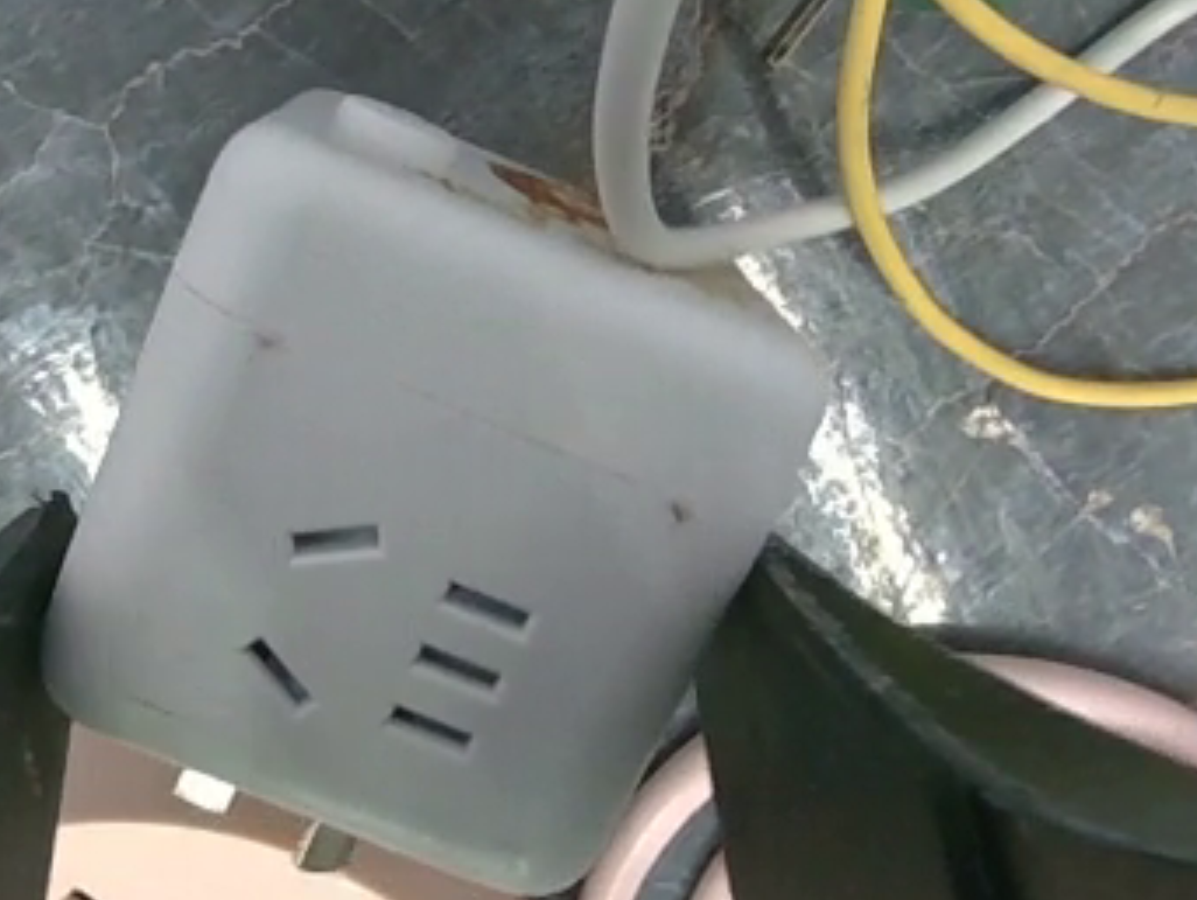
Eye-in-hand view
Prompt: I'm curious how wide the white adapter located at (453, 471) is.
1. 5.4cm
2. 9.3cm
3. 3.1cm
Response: 1.

